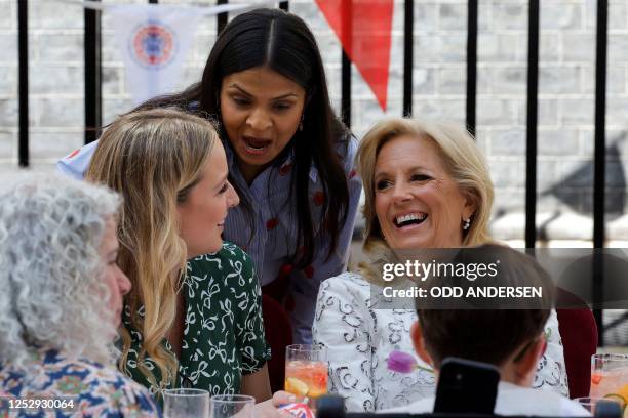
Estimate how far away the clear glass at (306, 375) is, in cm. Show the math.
Endpoints: (312, 345), (312, 406)
Actual size: about 10.4 cm
Apparent size = 406 - 345 = 61 px
Focal length: about 2250 px
Depth = focal length * actual size / apparent size = 2250 * 10.4 / 61 = 383.6 cm
